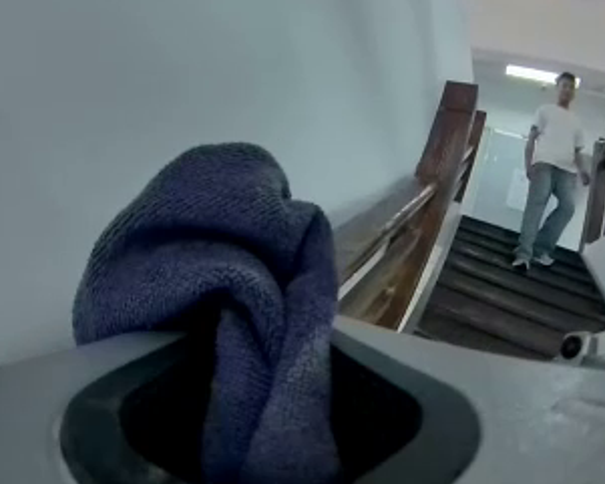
**I'd like the distance from the camera to the cloth seen at (222, 302). Measure in cm.**
8.9cm

**How far away from the viewer does pixel (346, 264) sit? Measure in cm.**
41.4cm

**How far is the rail seen at (419, 201) from where the picture was taken? Measure in cm.**
76.9cm

